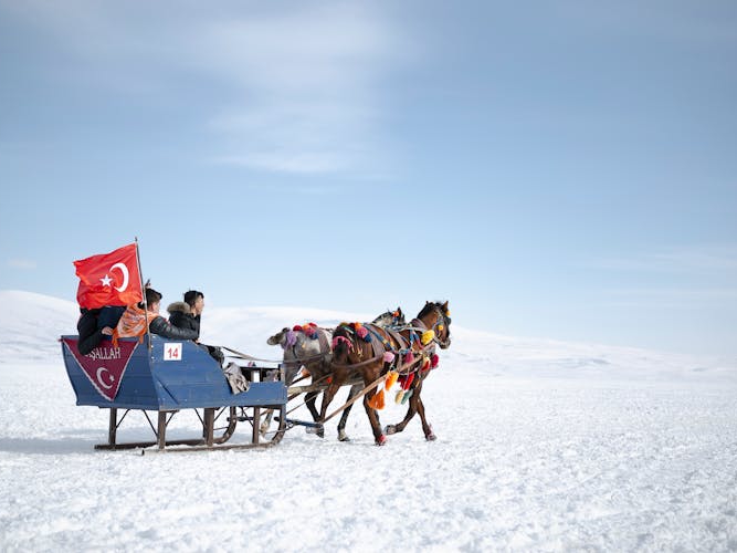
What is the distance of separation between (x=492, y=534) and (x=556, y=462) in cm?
434

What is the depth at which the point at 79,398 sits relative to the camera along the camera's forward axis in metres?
10.4

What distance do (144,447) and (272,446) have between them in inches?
67.4

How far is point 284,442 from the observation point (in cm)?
1209

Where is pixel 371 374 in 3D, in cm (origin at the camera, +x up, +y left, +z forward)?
(-143, -5, 1213)

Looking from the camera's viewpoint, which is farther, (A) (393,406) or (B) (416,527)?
(A) (393,406)

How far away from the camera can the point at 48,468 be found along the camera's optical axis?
352 inches

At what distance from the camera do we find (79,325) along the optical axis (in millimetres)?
9819

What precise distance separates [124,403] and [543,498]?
4977 millimetres

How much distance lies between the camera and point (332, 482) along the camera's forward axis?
27.8 feet

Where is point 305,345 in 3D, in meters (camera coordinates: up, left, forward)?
(-1.00, 0.91, 12.04)

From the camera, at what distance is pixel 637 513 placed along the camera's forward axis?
7447 millimetres

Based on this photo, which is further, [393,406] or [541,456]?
[393,406]

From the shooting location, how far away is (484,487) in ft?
28.0

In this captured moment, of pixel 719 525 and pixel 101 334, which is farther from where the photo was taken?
pixel 101 334

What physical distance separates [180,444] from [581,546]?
6482 mm

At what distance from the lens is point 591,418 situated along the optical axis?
18991mm

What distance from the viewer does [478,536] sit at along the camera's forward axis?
6354 mm

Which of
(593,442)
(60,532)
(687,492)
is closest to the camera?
(60,532)

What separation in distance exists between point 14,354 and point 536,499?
6714 centimetres

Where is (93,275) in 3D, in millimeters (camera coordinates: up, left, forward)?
(5, 3153, 9516)

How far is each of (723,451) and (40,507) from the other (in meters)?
9.56

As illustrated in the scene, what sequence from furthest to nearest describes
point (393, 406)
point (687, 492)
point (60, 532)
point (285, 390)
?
point (393, 406) → point (285, 390) → point (687, 492) → point (60, 532)
